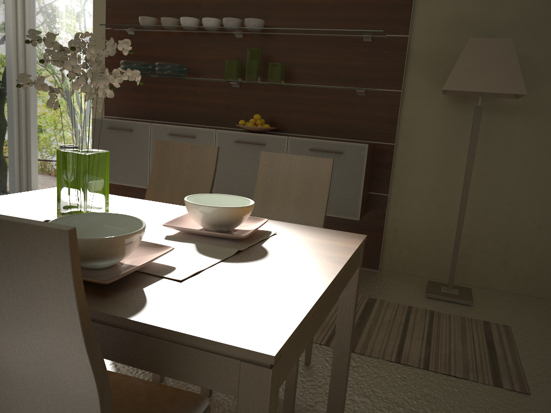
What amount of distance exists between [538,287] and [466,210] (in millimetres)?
769

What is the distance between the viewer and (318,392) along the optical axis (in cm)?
212

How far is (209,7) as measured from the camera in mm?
4076

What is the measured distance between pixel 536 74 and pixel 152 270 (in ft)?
10.7

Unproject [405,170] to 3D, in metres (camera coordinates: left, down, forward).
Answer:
(-1.03, -0.29, 3.77)

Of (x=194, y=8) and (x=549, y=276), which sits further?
(x=194, y=8)

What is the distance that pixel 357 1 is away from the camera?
3.67m

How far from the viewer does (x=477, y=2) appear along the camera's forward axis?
3.43 metres

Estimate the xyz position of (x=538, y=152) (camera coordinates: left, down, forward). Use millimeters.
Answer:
(-1896, -390, 3442)

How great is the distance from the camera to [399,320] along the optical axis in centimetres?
297

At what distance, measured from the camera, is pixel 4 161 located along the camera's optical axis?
5.01 meters

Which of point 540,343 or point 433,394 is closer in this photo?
point 433,394

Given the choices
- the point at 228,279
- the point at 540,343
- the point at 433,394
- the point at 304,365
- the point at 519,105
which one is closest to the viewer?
the point at 228,279

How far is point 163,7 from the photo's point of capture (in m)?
4.22

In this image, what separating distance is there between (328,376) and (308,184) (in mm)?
913

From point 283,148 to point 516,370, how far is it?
214 cm

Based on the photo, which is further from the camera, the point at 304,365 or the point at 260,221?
the point at 304,365

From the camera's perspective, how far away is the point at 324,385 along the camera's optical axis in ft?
7.16

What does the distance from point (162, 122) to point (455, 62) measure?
8.36ft

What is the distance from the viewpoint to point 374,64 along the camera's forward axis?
3693 mm

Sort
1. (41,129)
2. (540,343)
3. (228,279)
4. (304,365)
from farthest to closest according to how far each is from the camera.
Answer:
(41,129), (540,343), (304,365), (228,279)

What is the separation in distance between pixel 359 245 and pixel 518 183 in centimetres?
246

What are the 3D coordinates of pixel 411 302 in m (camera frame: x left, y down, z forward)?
(-0.94, 0.66, 3.29)
